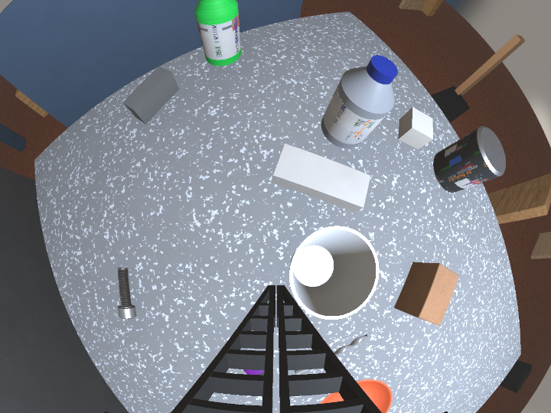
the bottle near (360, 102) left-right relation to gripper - Right.
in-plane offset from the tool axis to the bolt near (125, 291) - 19.1 cm to the left, 5.4 cm down.
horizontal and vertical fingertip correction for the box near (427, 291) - 18.1 cm to the right, 4.8 cm down.
